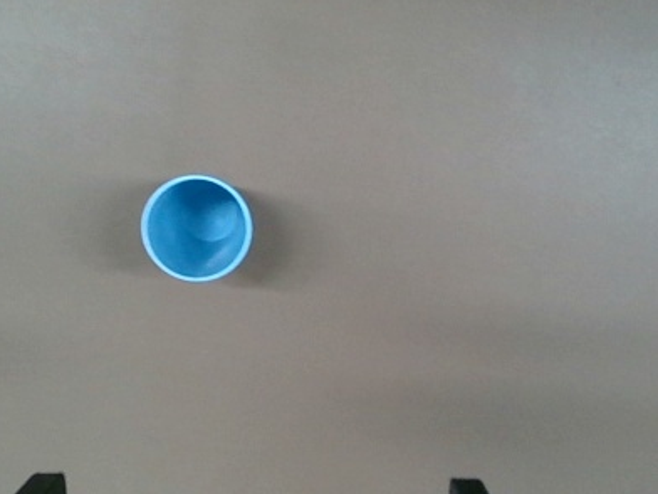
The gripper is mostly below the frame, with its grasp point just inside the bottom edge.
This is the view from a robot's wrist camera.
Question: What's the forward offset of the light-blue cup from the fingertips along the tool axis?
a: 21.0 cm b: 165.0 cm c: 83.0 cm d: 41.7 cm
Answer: d

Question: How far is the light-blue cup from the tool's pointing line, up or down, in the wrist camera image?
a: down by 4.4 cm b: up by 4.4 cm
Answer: b

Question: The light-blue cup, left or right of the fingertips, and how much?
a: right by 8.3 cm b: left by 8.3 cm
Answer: b

